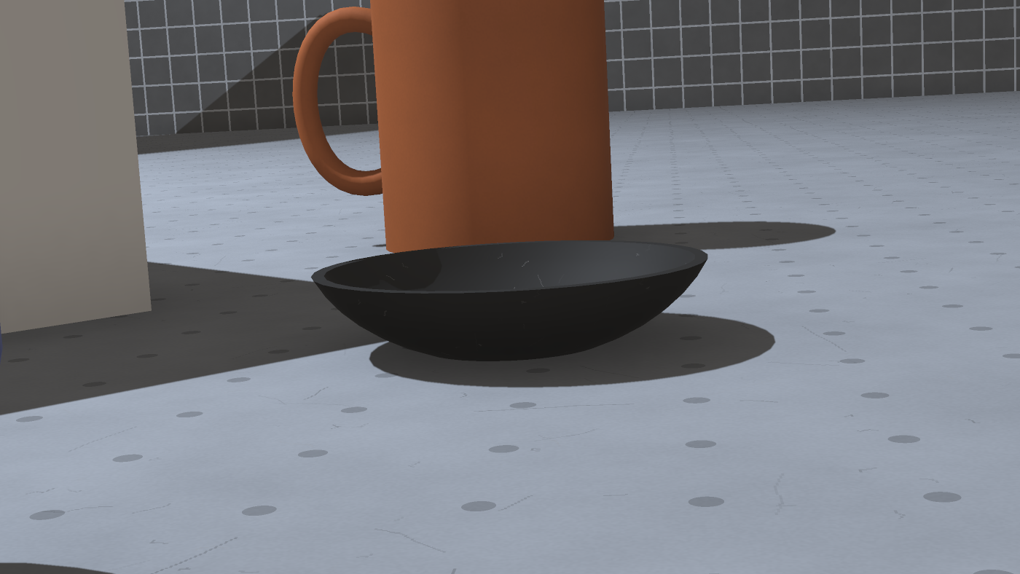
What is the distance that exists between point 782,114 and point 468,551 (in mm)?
1955

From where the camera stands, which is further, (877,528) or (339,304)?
(339,304)

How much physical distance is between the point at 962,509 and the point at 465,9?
35.0 cm

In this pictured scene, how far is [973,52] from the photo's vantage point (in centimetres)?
283.1

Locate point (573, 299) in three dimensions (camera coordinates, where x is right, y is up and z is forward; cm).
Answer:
(1.3, -0.3, 29.7)

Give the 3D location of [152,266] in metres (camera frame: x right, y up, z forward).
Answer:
(-0.136, 0.008, 0.545)

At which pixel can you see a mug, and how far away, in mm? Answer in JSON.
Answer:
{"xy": [476, 119], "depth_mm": 517}

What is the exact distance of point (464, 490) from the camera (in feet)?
0.718

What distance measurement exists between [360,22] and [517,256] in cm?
21.3

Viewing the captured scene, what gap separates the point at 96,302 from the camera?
417 millimetres

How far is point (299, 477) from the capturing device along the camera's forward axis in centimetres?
23.1

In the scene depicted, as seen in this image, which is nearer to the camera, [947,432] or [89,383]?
[947,432]

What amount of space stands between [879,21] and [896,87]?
5.33 inches

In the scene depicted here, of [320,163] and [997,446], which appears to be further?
[320,163]

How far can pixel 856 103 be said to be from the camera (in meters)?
2.548

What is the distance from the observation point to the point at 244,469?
9.38 inches

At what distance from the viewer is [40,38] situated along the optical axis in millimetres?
401

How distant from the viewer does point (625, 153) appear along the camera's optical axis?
121.2cm
